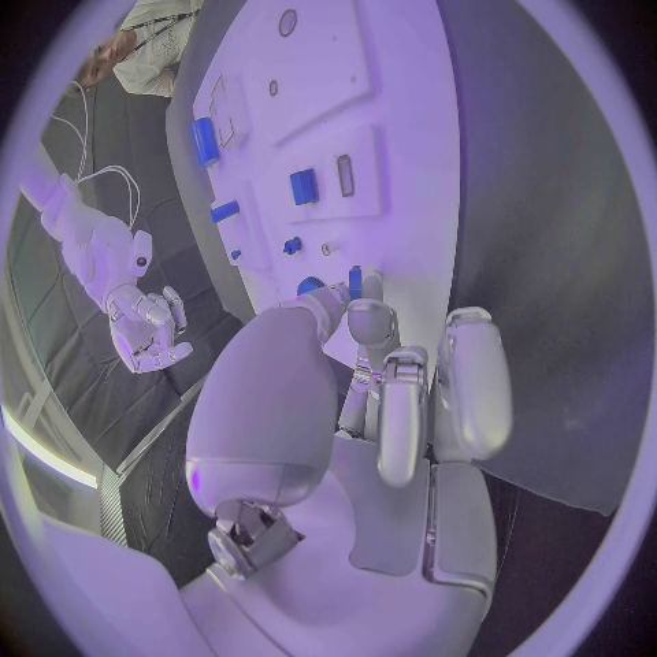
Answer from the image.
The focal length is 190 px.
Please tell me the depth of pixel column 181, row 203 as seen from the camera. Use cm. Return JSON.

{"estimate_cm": 73.4}

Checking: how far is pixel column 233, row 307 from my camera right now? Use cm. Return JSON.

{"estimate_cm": 59.0}

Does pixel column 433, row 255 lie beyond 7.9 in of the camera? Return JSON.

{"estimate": false}

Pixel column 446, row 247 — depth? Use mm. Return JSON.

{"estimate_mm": 105}

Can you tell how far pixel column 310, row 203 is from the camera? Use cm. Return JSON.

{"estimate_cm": 15.2}

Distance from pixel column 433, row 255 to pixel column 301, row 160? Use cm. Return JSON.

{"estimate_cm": 12.3}

